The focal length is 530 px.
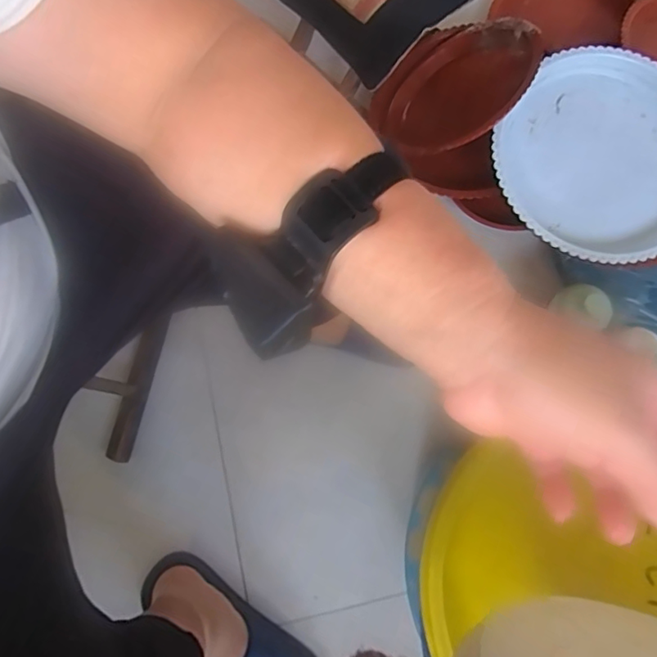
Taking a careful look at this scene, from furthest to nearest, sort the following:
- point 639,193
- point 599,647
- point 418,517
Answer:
point 639,193, point 418,517, point 599,647

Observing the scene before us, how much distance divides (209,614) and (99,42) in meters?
0.628

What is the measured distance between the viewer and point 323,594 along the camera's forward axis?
0.742 metres

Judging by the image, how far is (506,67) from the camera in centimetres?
68.1

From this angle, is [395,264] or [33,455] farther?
[33,455]

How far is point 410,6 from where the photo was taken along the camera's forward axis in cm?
54.3

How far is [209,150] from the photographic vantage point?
255 mm

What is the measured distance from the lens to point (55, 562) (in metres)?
0.428

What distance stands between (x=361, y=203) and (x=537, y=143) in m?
0.566

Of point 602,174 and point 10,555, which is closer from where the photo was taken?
point 10,555

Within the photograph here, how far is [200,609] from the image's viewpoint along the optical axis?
0.657 metres

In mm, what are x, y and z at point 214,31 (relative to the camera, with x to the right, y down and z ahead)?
(-57, -150, 249)

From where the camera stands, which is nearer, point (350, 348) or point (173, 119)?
point (173, 119)

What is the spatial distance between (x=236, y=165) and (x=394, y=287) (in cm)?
9.8

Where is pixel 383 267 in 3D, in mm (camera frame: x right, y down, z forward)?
(25, -29, 243)

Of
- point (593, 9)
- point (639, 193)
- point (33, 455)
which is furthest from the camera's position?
point (593, 9)

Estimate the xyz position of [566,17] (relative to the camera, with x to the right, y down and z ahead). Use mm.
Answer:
(407, -532, 848)

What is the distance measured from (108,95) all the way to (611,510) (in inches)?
12.88

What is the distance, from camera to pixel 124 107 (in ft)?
0.833

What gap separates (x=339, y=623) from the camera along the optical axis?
2.386 feet

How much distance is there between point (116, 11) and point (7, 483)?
364 millimetres

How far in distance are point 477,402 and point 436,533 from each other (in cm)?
26.3

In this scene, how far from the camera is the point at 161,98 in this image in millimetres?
251
